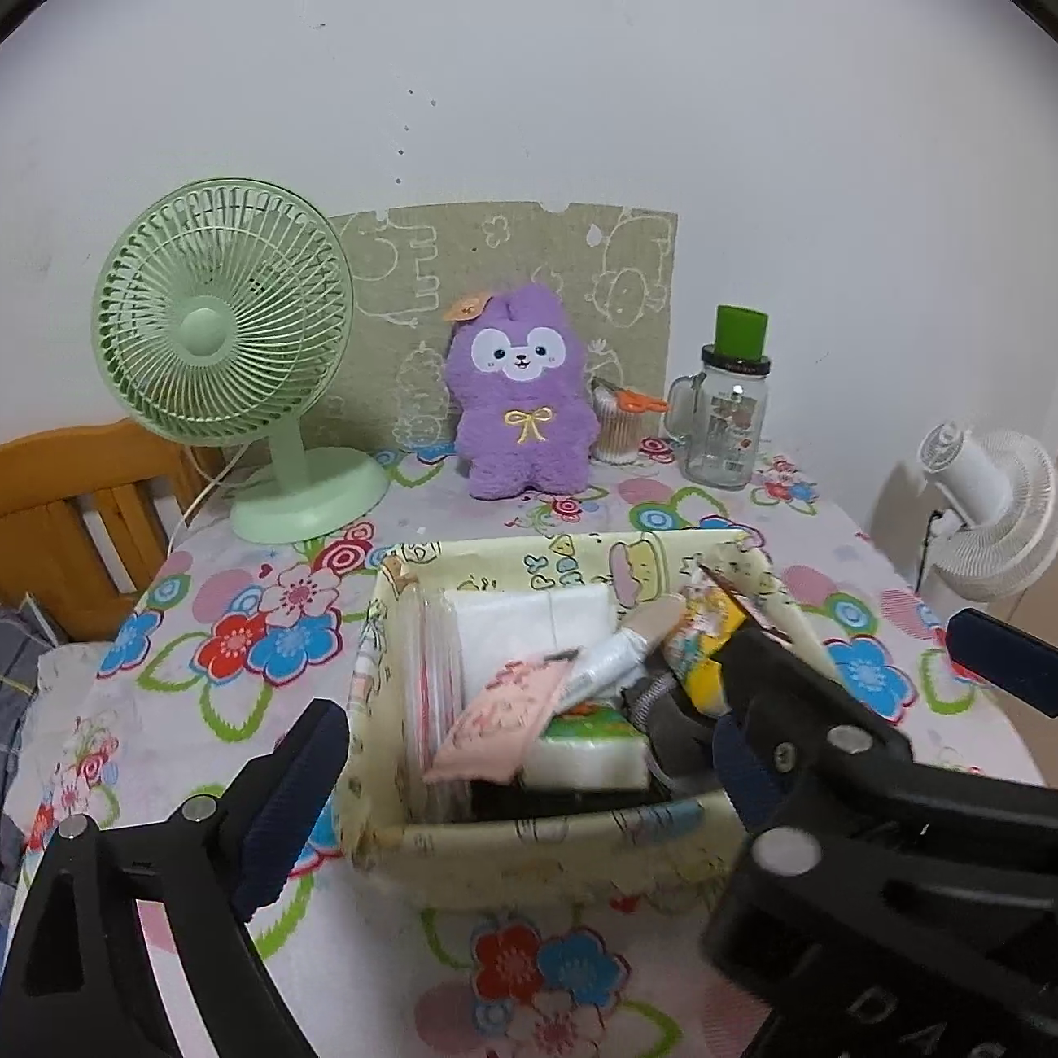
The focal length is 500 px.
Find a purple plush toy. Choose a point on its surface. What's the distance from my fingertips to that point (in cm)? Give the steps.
Where the fingertips would meet: pixel (526, 699), depth ≈ 13.1 cm
Purple plush toy: pixel (515, 365), depth ≈ 44.6 cm
Ahead = object depth − fingertip depth = 44.6 − 13.1 = 31.5 cm
Right of the fingertips ≈ -1.1 cm
Down from the fingertips ≈ -22.6 cm
Straight-line distance = √(ahead² + right² + down²) = √(31.5² + (-1.1)² + (-22.6)²) = 38.8 cm
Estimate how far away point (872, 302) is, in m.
0.51
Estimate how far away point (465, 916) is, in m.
0.19
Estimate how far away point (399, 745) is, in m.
0.20
